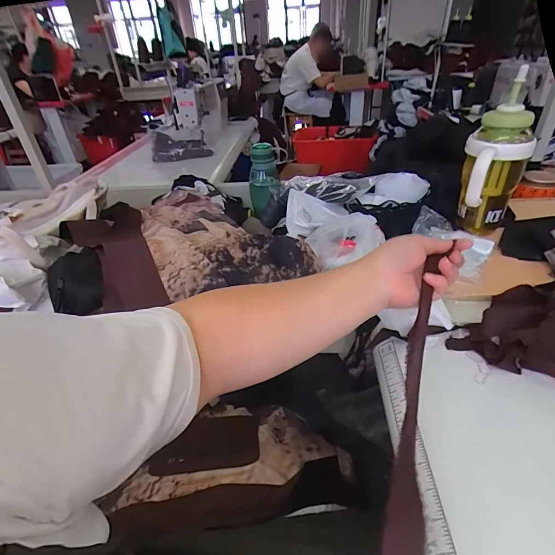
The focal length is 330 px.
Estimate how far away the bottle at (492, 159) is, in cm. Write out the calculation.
Edges: (529, 67), (457, 223)
Real size: about 32.1 cm
Size in the image = sqrt((529 - 457)^2 + (223 - 67)^2) = 172 px
Distance from the camera = focal length * real size / size in the image = 330 * 32.1 / 172 = 61.6 cm
